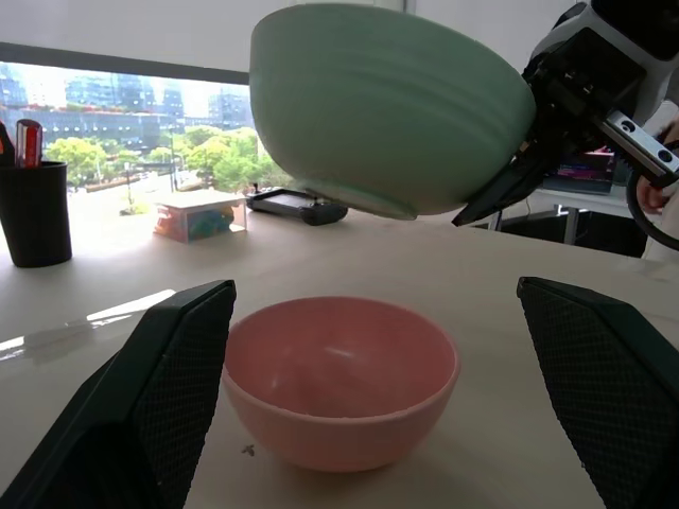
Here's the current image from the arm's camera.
Of the two, the point at (627, 68) and the pink bowl at (340, 383), which is closest to the camera?
Answer: the point at (627, 68)
i need the depth for the green bowl at (392, 106)
A rough figure will do.
Answer: 16 cm
If you stretched a string from the green bowl at (392, 106) straight to the point at (288, 432), how long would it be? A rough figure will do.
Answer: 14 cm
Work out how much farther the point at (343, 335) lies from the camera than the point at (288, 432) does. A rough figure will do.
Answer: 12 cm
How far away does the point at (265, 367) sit from the point where this was shot? A rough figure will do.
Answer: 27 cm
What's the length of the vector from the point at (343, 335) to the point at (246, 408)? A rough figure will do.
Answer: 12 cm
Need depth of the point at (619, 120) from the camera. A rough figure will do.
Answer: 20 cm
Say how far the pink bowl at (340, 383) is from the point at (265, 367). A rough figure will do.
Answer: 5 cm
